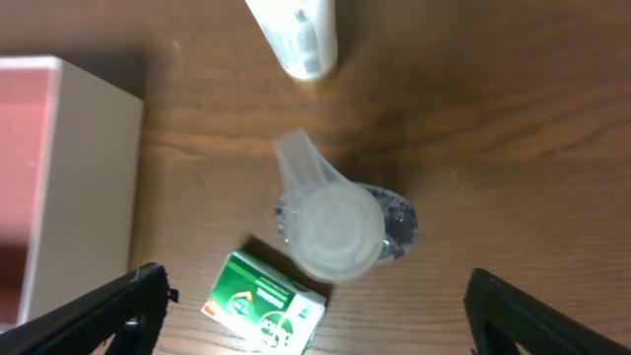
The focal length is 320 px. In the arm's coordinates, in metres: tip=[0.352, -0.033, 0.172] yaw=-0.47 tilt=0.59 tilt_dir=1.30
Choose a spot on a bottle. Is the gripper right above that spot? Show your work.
Bottle: at (297, 21)
Going straight down, the gripper lands at: (319, 283)
Gap right in the picture ≈ -0.020 m
Gap up in the picture ≈ 0.141 m
Picture right, in the arm's axes = (cos(yaw), sin(yaw)) = (cos(-0.47), sin(-0.47)) = (0.892, -0.453)
Picture up, in the arm's axes = (-sin(yaw), cos(yaw)) = (0.453, 0.892)
Move = gap right × picture right + gap up × picture up = -0.020 × (0.892, -0.453) + 0.141 × (0.453, 0.892) = (0.046, 0.135) m
Goal = tip + move = (0.352, -0.033) + (0.046, 0.135) = (0.398, 0.102) m
Length of the move = √(0.046² + 0.135²) = 0.143 m
Lined up (within 0.02 m)? 0.143 ≥ 0.02, so no
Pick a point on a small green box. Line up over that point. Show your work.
Small green box: at (259, 304)
Going straight down, the gripper lands at: (319, 283)
Gap right in the picture ≈ -0.062 m
Gap up in the picture ≈ -0.041 m
Picture right, in the arm's axes = (cos(yaw), sin(yaw)) = (cos(-0.47), sin(-0.47)) = (0.892, -0.453)
Picture up, in the arm's axes = (-sin(yaw), cos(yaw)) = (0.453, 0.892)
Move = gap right × picture right + gap up × picture up = -0.062 × (0.892, -0.453) + (-0.041) × (0.453, 0.892) = (-0.074, -0.008) m
Goal = tip + move = (0.352, -0.033) + (-0.074, -0.008) = (0.278, -0.041) m
Length of the move = √((-0.074)² + (-0.008)²) = 0.074 m
Already lined up (within 0.02 m)? 0.074 ≥ 0.02, so no
